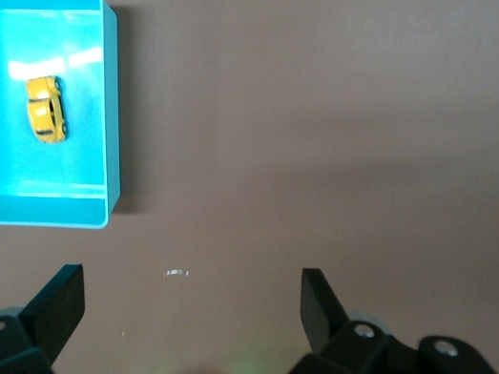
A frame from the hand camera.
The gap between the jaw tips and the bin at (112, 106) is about 16.7 inches.
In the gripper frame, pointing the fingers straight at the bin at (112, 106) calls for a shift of 5.7 inches left and 3.6 inches up.
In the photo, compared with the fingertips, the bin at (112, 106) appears higher.
